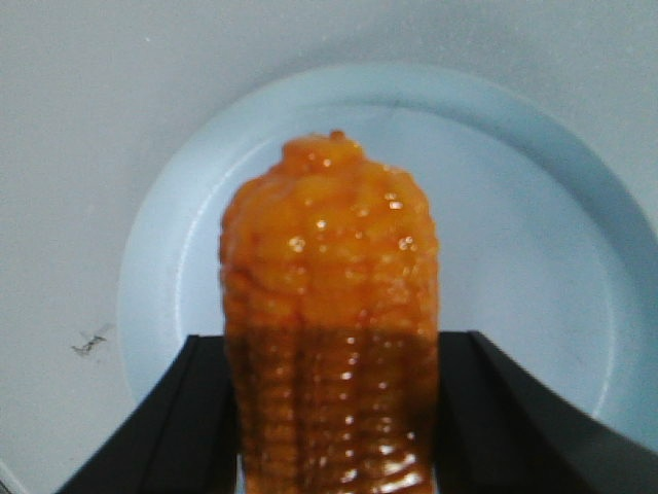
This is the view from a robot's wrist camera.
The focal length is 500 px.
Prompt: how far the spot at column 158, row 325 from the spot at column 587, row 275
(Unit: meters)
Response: About 0.157 m.

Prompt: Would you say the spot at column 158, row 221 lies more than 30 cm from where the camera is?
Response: No.

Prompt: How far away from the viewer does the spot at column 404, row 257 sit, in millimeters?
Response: The spot at column 404, row 257 sits about 85 mm away.

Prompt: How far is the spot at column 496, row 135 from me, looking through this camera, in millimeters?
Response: About 163 mm from the camera.

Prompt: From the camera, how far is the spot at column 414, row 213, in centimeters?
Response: Depth: 8.7 cm.

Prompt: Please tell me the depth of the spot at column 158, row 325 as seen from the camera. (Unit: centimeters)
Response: It's about 20.3 cm away.

